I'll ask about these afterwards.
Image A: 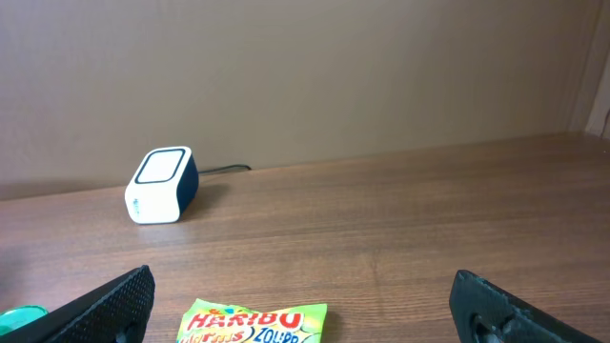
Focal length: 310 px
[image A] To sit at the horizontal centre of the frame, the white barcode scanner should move right.
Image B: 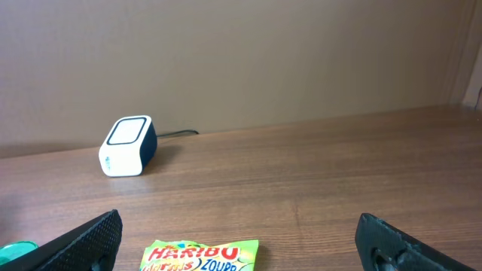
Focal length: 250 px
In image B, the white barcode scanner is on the left.
